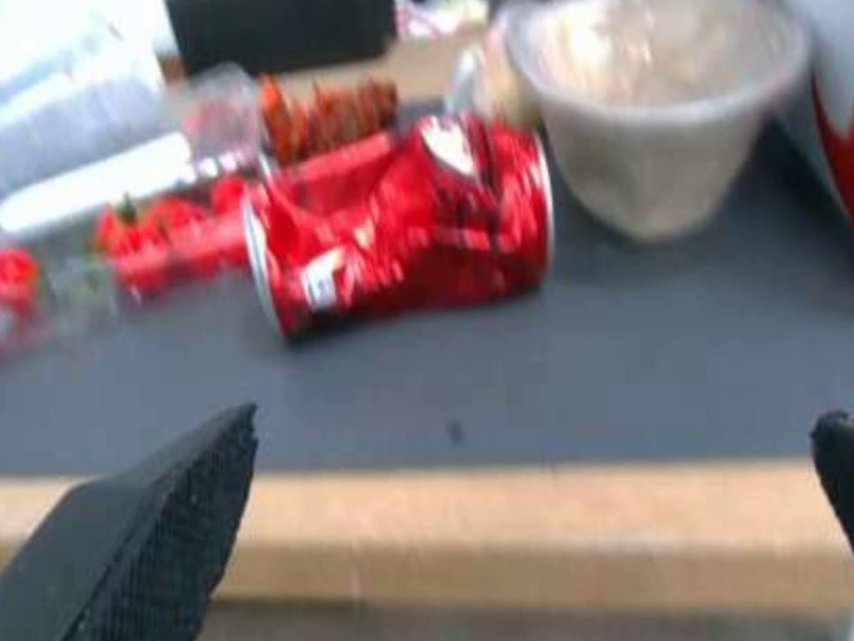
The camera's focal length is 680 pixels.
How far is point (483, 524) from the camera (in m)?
0.227
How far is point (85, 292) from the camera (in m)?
0.355
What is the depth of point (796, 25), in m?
0.328
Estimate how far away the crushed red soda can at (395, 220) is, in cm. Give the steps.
Real size: about 13.5 cm
Endpoints: (248, 247), (550, 192)
Apparent size = sqrt((550 - 248)^2 + (247 - 192)^2) = 307 px
Distance = focal length * real size / apparent size = 680 * 13.5 / 307 = 29.9 cm
